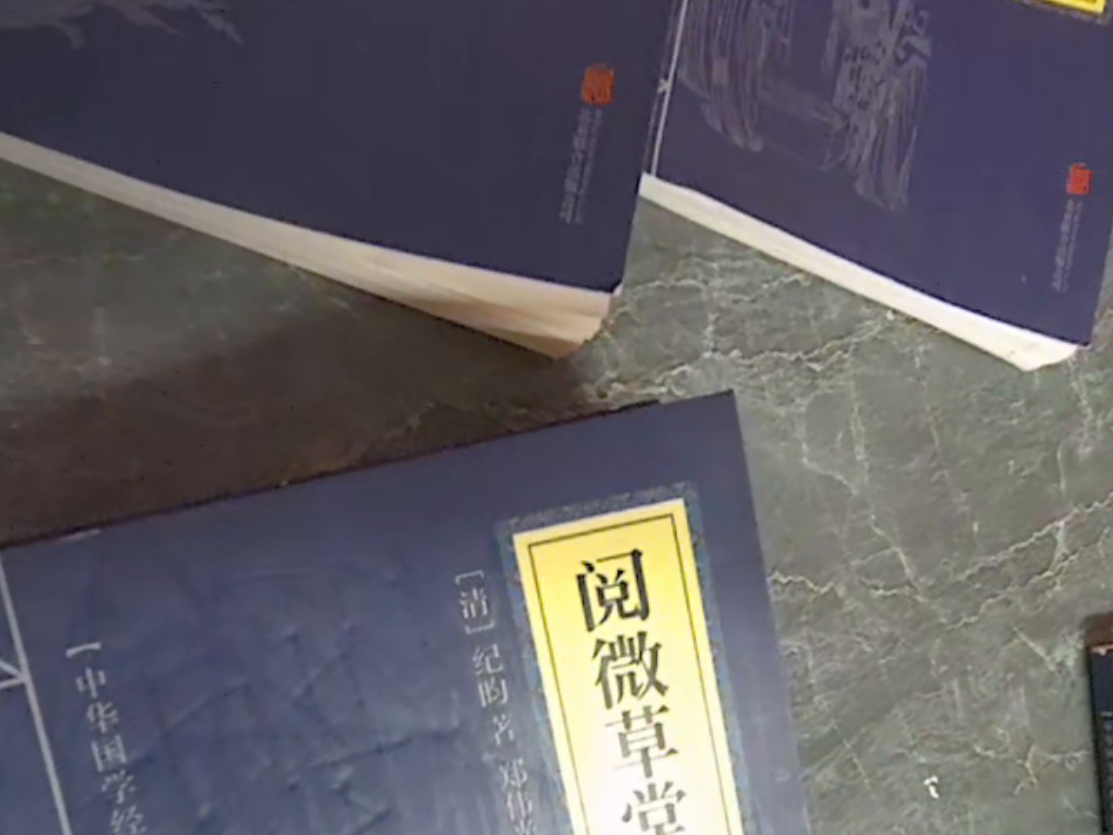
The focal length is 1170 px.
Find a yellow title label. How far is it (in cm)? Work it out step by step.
Position in the image: (606, 569)
Edge pixels: (566, 789), (730, 759)
Apparent size = √((730 - 566)² + (789 - 759)²) = 167 px
Actual size ≈ 2.9 cm
Distance from the camera = focal length · actual size / apparent size = 1170 · 2.9 / 167 = 20.3 cm
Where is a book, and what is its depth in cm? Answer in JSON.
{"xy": [385, 736], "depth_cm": 19.3}
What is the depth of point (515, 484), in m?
0.197
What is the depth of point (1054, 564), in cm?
31.7
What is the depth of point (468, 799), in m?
0.198
